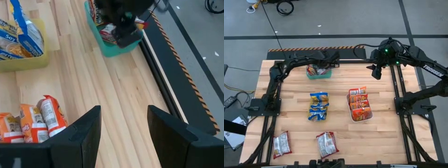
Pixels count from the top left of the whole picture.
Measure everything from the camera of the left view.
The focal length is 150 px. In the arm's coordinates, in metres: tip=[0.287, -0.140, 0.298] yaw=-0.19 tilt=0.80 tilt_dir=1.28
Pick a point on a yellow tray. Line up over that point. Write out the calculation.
Yellow tray: at (12, 62)
Spot straight below the gripper: (102, 142)
Gap right in the picture: about -0.237 m
Gap up in the picture: about 0.179 m
Picture right, in the arm's axes = (cos(yaw), sin(yaw)) = (cos(-0.19), sin(-0.19)) = (0.982, -0.189)
Picture up, in the arm's axes = (-sin(yaw), cos(yaw)) = (0.189, 0.982)
Move = gap right * picture right + gap up * picture up = -0.237 * (0.982, -0.189) + 0.179 * (0.189, 0.982) = (-0.199, 0.221) m
Goal = tip + move = (0.287, -0.140) + (-0.199, 0.221) = (0.088, 0.081) m
Distance to move = sqrt((-0.199)^2 + 0.221^2) = 0.297 m
Lined up already (within 0.02 m)? 0.297 >= 0.02, so no
